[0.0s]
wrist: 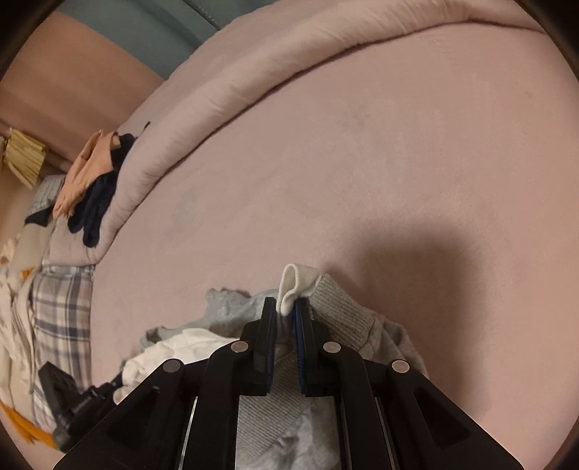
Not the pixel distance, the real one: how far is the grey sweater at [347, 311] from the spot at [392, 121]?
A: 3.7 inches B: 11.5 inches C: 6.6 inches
C: 6.6 inches
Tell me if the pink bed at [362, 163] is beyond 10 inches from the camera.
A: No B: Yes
A: No
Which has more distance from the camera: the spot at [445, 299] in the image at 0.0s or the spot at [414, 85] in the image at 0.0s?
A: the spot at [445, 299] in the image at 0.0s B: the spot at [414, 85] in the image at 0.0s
B: the spot at [414, 85] in the image at 0.0s
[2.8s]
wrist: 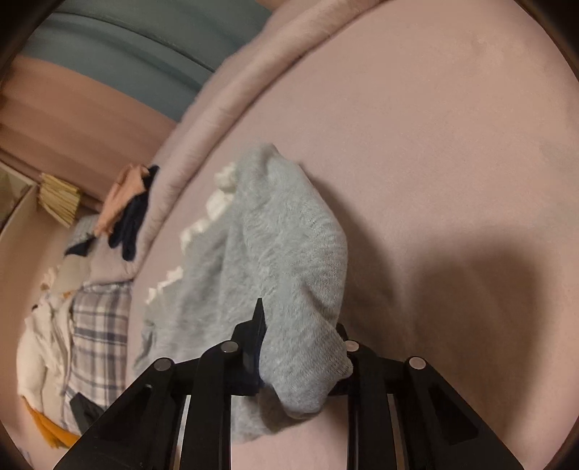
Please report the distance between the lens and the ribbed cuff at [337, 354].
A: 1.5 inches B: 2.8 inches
B: 2.8 inches
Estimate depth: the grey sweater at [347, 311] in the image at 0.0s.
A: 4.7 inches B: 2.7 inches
A: 4.7 inches
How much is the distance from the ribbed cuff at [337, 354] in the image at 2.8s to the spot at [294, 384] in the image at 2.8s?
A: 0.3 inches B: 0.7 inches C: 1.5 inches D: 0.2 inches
B: 0.7 inches
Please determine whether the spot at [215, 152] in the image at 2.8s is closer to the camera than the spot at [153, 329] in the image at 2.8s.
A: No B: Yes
A: No
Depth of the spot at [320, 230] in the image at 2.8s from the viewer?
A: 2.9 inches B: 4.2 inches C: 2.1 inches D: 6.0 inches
B: 4.2 inches
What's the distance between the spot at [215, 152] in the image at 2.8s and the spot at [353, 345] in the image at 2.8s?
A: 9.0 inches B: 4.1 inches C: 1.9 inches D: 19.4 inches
D: 19.4 inches
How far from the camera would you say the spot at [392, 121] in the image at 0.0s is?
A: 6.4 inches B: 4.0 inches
A: 6.4 inches
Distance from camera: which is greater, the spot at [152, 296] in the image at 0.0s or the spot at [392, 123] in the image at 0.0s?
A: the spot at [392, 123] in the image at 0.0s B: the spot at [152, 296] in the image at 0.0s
B: the spot at [152, 296] in the image at 0.0s
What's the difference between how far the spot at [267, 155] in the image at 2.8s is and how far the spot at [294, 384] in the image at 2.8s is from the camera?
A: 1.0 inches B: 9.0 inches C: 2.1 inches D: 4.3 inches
D: 4.3 inches
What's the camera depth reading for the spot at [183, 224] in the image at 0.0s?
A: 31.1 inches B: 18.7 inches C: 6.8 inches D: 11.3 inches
D: 11.3 inches
